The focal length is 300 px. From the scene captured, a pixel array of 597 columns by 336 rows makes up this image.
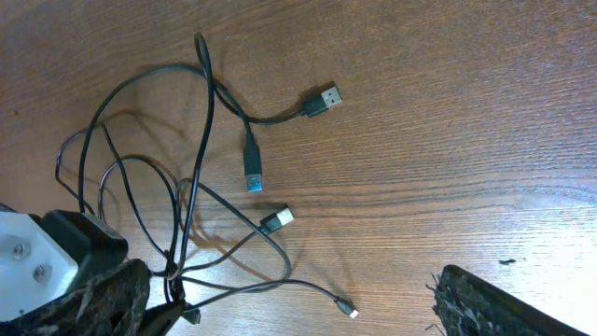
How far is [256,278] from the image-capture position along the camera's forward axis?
31.0 cm

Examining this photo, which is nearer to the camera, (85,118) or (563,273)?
(563,273)

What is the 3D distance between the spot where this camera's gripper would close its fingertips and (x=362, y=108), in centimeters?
16.5

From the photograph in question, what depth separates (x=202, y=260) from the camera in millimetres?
332

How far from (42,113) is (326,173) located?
36.7cm

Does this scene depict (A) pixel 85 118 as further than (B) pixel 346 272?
Yes

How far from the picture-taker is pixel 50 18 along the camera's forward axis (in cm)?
32.8

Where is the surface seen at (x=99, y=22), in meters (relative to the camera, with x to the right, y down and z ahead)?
(-0.200, -0.147, 0.305)

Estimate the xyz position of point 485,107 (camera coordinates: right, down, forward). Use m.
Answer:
(0.127, -0.040, 0.201)

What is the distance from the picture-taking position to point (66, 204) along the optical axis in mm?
398

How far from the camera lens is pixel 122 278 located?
0.081 metres

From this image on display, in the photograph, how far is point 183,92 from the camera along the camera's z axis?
28.8 centimetres

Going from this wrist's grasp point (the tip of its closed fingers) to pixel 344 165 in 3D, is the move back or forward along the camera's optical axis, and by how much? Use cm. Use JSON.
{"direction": "forward", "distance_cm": 15.2}

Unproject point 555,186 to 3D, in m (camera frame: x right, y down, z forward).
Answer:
(0.171, 0.013, 0.197)

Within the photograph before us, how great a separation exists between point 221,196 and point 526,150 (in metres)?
0.251

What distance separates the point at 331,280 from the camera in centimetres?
27.8

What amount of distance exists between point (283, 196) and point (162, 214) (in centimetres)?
15.3

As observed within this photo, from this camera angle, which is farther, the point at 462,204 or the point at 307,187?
the point at 307,187

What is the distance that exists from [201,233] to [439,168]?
9.48 inches

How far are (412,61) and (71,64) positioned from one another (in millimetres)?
356

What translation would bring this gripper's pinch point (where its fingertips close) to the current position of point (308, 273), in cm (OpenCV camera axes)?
(1.2, 6.6, 19.0)

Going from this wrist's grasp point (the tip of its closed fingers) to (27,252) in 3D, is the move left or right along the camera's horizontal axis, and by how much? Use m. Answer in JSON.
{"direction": "left", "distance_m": 0.124}

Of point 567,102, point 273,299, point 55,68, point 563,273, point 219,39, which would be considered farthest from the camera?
point 55,68

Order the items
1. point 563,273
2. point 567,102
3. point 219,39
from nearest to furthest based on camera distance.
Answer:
point 567,102 < point 563,273 < point 219,39

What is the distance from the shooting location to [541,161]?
0.197 m

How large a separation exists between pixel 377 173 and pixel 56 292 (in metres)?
0.206

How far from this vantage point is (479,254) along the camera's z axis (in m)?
0.225
